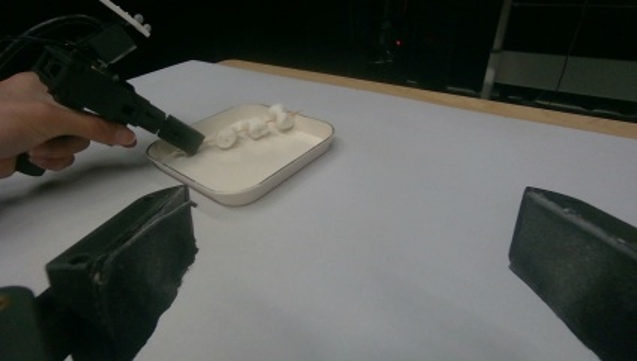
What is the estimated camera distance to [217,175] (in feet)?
1.006

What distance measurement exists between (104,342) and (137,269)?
1.3cm

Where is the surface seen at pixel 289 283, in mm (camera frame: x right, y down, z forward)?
(-18, 64, 203)

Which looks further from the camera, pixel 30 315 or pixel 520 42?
pixel 520 42

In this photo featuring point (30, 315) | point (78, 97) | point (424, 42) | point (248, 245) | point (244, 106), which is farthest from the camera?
point (424, 42)

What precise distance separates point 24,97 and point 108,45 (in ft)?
0.248

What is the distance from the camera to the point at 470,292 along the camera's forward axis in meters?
0.190

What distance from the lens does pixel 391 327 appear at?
17.6 centimetres

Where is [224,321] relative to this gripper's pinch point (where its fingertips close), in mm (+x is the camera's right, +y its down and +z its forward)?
(-62, 73, 72)

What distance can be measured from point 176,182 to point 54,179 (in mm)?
130

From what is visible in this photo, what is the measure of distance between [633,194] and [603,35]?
140.7 centimetres

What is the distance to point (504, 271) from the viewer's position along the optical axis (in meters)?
0.200

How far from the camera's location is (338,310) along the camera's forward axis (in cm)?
18.5

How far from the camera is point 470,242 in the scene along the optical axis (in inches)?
8.70

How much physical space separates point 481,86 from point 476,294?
5.462ft

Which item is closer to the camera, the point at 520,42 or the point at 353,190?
the point at 353,190

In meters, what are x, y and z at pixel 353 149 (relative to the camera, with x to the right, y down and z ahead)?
(0.037, -0.031, 0.334)

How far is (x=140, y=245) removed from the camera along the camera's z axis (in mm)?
66

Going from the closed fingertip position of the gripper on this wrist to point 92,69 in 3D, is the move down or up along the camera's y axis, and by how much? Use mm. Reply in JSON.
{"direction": "up", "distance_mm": 95}

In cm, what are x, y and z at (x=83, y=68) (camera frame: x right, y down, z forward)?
(-18.5, -8.8, 25.5)

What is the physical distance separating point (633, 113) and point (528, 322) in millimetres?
1636

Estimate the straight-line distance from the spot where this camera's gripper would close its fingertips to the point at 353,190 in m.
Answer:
0.167

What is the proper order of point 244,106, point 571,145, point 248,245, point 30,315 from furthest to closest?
point 244,106
point 571,145
point 248,245
point 30,315

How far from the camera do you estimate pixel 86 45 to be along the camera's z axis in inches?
10.42

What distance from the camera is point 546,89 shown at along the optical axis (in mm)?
1428

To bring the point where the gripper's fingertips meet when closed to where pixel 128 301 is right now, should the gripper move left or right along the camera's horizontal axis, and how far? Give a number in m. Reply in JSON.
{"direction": "left", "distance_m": 0.046}

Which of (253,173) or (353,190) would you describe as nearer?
(353,190)
